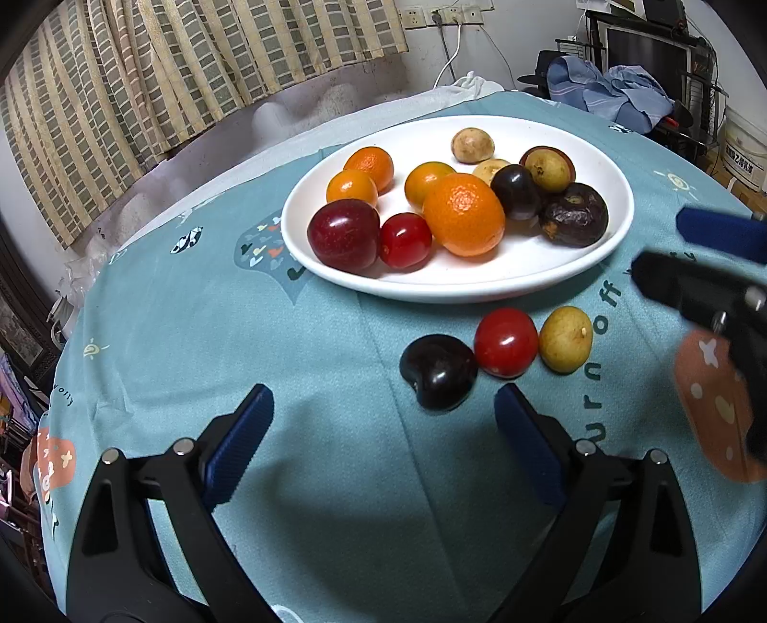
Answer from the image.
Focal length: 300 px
estimated width of the dark cherry at (437, 370):
28 millimetres
the teal printed cloth at (240, 336) depth (from camera):
173 millimetres
sensor-to-red tomato at (505, 341) distance:
108 millimetres
estimated 3D distance, the teal printed cloth at (240, 336) to the yellow-green fruit at (566, 339):
180 millimetres
